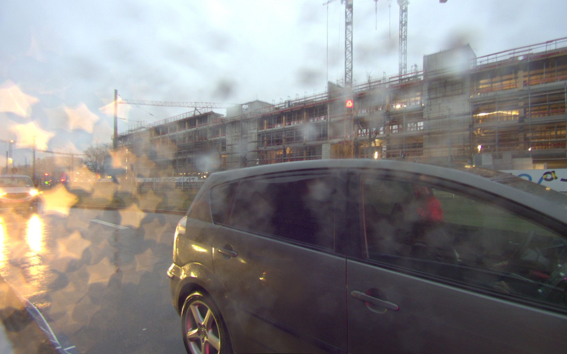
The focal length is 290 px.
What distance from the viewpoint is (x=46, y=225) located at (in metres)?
9.73

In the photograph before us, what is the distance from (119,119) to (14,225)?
1501 cm

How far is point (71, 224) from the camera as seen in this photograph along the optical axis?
10.1 meters

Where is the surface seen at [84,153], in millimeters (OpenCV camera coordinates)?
(-19545, -2158, 29561)

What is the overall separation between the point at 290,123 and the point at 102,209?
156ft

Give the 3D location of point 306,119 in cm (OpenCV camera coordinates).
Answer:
(530, -1075, 5700)

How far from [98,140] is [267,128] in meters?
37.8

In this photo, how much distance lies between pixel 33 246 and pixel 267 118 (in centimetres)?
5870

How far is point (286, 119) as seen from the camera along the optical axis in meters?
60.3

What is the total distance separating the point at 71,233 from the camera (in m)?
8.22

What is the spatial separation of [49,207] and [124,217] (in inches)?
315

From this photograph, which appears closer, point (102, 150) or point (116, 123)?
point (116, 123)

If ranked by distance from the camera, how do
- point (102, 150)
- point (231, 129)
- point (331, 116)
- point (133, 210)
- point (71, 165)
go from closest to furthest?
point (133, 210) → point (102, 150) → point (71, 165) → point (331, 116) → point (231, 129)

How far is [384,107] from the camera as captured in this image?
10037mm

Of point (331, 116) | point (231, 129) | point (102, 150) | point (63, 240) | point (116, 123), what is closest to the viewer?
point (63, 240)

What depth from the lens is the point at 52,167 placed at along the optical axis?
43.8m

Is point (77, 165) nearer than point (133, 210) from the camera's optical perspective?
No

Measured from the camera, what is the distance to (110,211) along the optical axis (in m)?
14.3

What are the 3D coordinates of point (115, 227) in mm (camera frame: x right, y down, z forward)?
(-5117, 1568, 9228)

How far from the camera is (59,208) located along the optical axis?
52.0 feet

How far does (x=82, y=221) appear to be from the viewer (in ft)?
35.0

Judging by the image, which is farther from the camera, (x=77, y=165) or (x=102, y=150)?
(x=77, y=165)

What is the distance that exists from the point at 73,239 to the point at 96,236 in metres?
0.63
